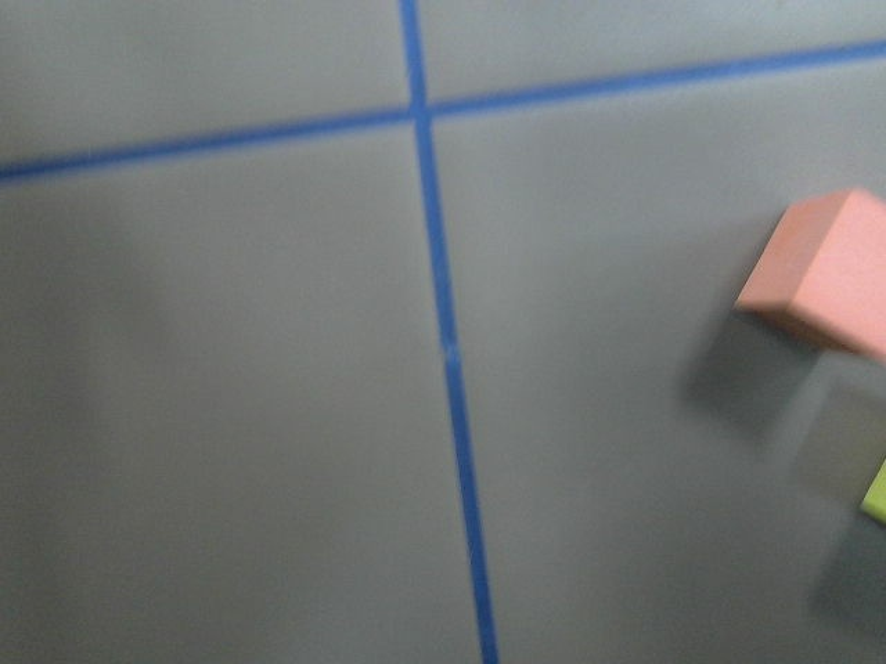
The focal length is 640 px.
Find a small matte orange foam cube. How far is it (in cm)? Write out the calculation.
Pixel: (817, 284)
Endpoints: (811, 199), (811, 342)
Apparent size = 342 - 199 = 143 px
Real size ≈ 7.4 cm
Depth = focal length * real size / apparent size = 640 * 7.4 / 143 = 33.1 cm
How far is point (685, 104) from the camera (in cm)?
35.4
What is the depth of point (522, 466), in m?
0.367
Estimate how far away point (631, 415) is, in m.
0.365
